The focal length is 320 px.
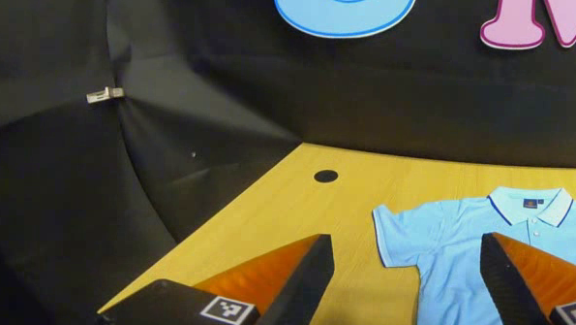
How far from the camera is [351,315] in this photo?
0.363 meters

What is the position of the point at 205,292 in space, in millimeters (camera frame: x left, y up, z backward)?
(36, -55, -106)

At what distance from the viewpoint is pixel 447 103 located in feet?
1.725

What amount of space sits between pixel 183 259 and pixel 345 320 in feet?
0.942

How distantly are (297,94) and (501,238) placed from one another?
604mm

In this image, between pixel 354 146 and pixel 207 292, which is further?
pixel 354 146

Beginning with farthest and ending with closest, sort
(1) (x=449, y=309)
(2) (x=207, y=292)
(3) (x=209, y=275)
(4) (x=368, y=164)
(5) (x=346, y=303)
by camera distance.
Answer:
(4) (x=368, y=164) > (3) (x=209, y=275) > (5) (x=346, y=303) > (1) (x=449, y=309) > (2) (x=207, y=292)

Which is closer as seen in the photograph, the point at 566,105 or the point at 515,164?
the point at 566,105

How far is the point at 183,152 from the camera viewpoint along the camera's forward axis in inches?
30.81

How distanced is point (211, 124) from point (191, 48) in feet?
0.702

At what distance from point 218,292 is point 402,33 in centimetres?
52.3

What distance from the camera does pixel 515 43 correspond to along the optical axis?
1.230 feet

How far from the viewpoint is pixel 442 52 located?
0.459 m

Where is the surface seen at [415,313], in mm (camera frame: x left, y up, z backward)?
(-134, -230, -340)

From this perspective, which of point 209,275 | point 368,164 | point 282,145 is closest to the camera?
point 209,275

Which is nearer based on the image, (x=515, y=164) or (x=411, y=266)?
(x=411, y=266)

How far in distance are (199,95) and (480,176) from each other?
0.678m

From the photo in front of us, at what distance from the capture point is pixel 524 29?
352 mm

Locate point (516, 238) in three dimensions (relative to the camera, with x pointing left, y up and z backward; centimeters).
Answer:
(-35.6, -16.7, -41.1)

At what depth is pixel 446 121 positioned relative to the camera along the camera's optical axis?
0.558 m

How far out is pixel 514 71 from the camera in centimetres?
41.2

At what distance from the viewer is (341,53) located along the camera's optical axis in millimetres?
559

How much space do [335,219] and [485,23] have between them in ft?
1.522
